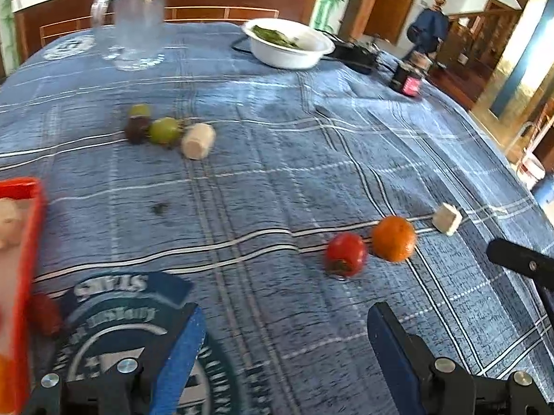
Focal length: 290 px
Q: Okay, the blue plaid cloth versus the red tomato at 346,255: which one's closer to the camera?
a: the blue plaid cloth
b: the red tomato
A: b
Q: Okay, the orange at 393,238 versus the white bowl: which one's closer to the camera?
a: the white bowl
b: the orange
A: b
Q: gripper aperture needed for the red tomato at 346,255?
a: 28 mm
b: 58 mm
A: a
